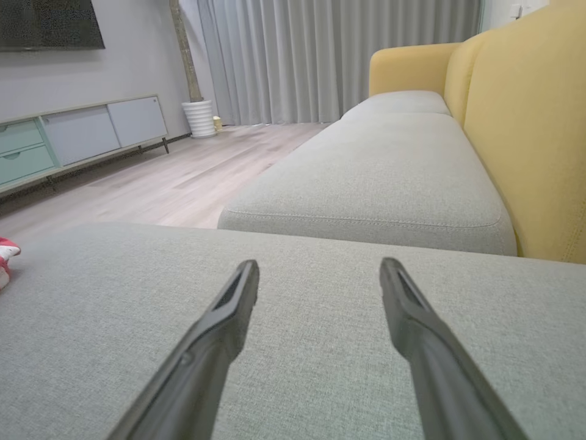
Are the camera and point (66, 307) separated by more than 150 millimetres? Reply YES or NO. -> YES.
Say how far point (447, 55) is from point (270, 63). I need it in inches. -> 82.5 inches.
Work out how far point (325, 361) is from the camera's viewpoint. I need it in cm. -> 20.0 centimetres.
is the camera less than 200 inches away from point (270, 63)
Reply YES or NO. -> YES.
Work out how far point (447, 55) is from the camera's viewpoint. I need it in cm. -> 226.8 centimetres.
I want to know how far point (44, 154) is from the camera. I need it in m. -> 1.966 metres.
